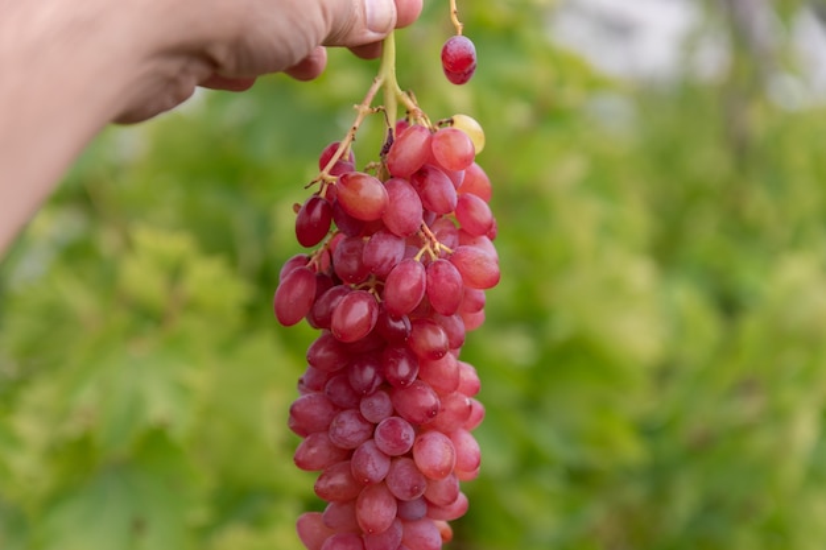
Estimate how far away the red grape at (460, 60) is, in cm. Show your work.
Endpoints: (458, 34), (458, 85)
True size: about 2.1 cm
Apparent size = 85 - 34 = 51 px
Focal length: about 1970 px
Depth = focal length * true size / apparent size = 1970 * 2.1 / 51 = 81.1 cm
